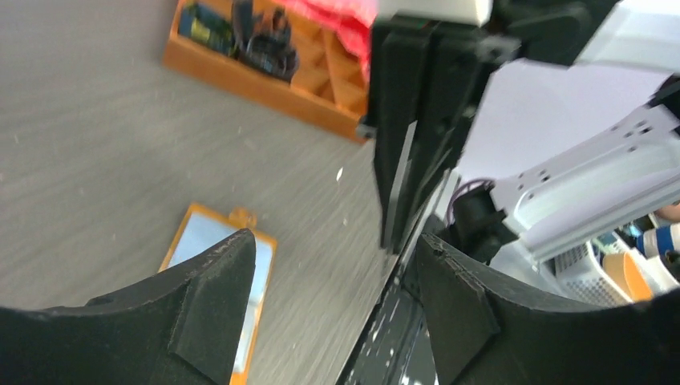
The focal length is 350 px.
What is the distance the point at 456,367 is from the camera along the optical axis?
9.8cm

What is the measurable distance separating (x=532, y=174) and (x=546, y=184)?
25 mm

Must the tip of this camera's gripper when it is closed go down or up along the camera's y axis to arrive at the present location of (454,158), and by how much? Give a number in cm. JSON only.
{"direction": "up", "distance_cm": 4.3}

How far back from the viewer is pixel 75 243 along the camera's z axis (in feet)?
0.943

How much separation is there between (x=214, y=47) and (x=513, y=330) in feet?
1.582

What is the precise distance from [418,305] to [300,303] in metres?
0.188

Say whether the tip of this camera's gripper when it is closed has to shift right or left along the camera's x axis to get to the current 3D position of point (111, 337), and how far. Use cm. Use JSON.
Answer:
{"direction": "left", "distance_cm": 3.5}

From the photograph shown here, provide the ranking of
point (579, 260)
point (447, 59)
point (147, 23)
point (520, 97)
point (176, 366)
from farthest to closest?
point (579, 260), point (520, 97), point (147, 23), point (447, 59), point (176, 366)

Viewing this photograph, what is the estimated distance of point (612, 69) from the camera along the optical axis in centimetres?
59.2

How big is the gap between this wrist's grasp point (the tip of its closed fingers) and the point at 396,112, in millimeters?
86

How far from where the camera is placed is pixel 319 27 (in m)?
0.708

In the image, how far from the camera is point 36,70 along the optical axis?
1.157ft

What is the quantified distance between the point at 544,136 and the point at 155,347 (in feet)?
2.567

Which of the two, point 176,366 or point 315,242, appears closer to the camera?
point 176,366

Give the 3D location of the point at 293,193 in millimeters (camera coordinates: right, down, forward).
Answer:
(-63, -2, 467)

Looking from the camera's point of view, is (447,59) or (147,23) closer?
(447,59)

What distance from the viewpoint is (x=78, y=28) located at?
0.414 m

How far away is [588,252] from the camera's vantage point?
2.398 ft

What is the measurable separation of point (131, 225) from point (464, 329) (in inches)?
12.77

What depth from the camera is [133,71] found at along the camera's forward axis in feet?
1.398

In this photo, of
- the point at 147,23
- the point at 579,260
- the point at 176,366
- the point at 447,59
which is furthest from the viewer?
the point at 579,260

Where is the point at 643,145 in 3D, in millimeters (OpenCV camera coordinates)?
(317, -51, 358)

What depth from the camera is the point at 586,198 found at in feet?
1.345

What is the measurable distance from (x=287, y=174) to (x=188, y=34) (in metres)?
0.217

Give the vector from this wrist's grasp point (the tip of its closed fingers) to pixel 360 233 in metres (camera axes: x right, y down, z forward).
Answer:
(0.032, 0.038, 0.352)

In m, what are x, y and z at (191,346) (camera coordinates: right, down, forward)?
(-0.037, 0.037, 0.085)

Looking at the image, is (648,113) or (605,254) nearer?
(648,113)
